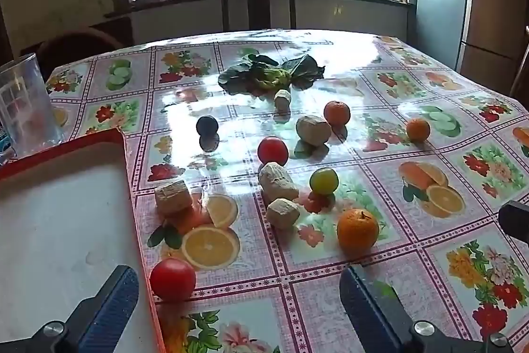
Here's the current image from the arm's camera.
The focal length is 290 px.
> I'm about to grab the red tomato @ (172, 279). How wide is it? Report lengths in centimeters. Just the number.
3.2
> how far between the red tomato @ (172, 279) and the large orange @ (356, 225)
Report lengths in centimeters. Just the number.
14.0
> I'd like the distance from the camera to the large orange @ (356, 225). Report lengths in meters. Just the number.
0.208
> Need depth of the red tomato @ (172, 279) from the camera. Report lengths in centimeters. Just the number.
18.7
